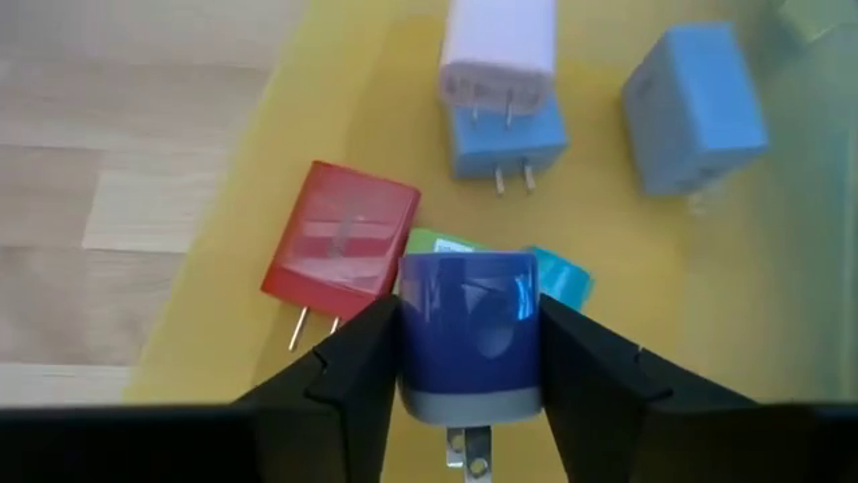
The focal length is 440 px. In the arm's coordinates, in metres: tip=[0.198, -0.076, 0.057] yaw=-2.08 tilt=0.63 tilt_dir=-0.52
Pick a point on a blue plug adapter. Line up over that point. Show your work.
Blue plug adapter: pixel (468, 326)
Where the gripper would land: (471, 315)
Error right in the image ≈ -0.003 m
Error up in the image ≈ -0.005 m
Image right, in the arm's axes = (cos(yaw), sin(yaw)) = (cos(-2.08), sin(-2.08)) = (-0.487, -0.873)
Image up, in the arm's axes = (-sin(yaw), cos(yaw)) = (0.873, -0.487)
Move = error right × image right + error up × image up = -0.003 × (-0.487, -0.873) + (-0.005) × (0.873, -0.487) = (-0.003, 0.005) m
New position = tip + move = (0.198, -0.076) + (-0.003, 0.005) = (0.195, -0.071) m
Distance to move = √((-0.003)² + 0.005²) = 0.006 m
Lined up already (within 0.02 m)? 0.006 < 0.02, so yes
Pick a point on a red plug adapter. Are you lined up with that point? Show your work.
Red plug adapter: pixel (342, 248)
Where the gripper would land: (471, 315)
Error right in the image ≈ -0.042 m
Error up in the image ≈ 0.028 m
Image right, in the arm's axes = (cos(yaw), sin(yaw)) = (cos(-2.08), sin(-2.08)) = (-0.487, -0.873)
Image up, in the arm's axes = (-sin(yaw), cos(yaw)) = (0.873, -0.487)
Move = error right × image right + error up × image up = -0.042 × (-0.487, -0.873) + 0.028 × (0.873, -0.487) = (0.045, 0.023) m
New position = tip + move = (0.198, -0.076) + (0.045, 0.023) = (0.243, -0.053) m
Distance to move = √(0.045² + 0.023²) = 0.051 m
Lined up (within 0.02 m)? 0.051 ≥ 0.02, so no
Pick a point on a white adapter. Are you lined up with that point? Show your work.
White adapter: pixel (499, 47)
Where the gripper would land: (471, 315)
Error right in the image ≈ 0.014 m
Error up in the image ≈ 0.095 m
Image right, in the arm's axes = (cos(yaw), sin(yaw)) = (cos(-2.08), sin(-2.08)) = (-0.487, -0.873)
Image up, in the arm's axes = (-sin(yaw), cos(yaw)) = (0.873, -0.487)
Move = error right × image right + error up × image up = 0.014 × (-0.487, -0.873) + 0.095 × (0.873, -0.487) = (0.076, -0.058) m
New position = tip + move = (0.198, -0.076) + (0.076, -0.058) = (0.274, -0.134) m
Distance to move = √(0.076² + (-0.058)²) = 0.096 m
Lined up (within 0.02 m)? 0.096 ≥ 0.02, so no
